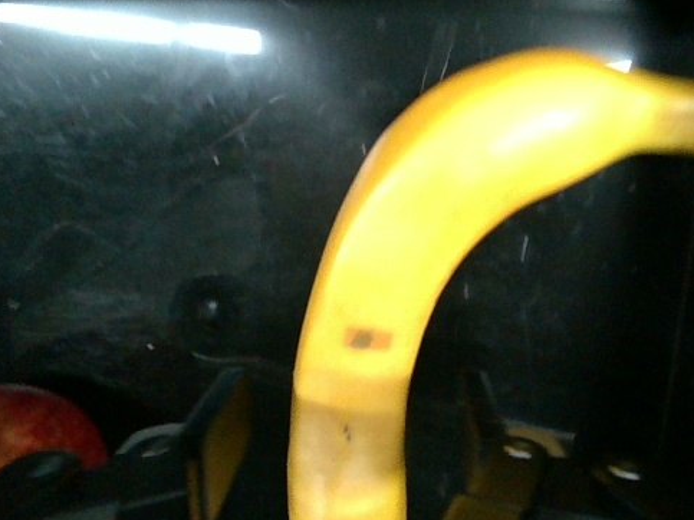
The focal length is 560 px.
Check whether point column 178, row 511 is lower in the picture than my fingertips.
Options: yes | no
yes
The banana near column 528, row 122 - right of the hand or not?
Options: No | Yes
Yes
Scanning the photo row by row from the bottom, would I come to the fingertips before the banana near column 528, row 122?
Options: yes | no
yes
